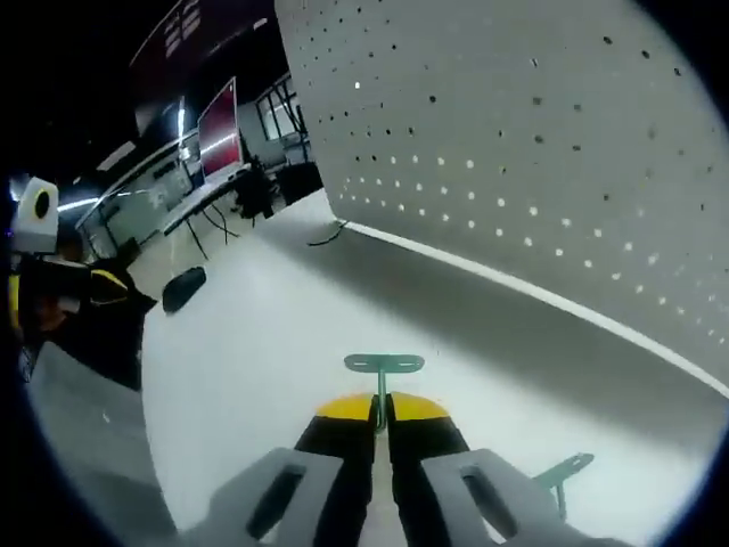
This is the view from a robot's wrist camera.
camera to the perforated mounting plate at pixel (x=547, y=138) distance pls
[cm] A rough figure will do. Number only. 10
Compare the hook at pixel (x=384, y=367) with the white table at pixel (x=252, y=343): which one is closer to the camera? hook
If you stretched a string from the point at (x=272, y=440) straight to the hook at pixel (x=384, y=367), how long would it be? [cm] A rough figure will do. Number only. 10
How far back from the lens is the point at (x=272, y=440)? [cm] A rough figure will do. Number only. 13
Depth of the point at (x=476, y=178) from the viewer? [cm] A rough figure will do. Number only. 16
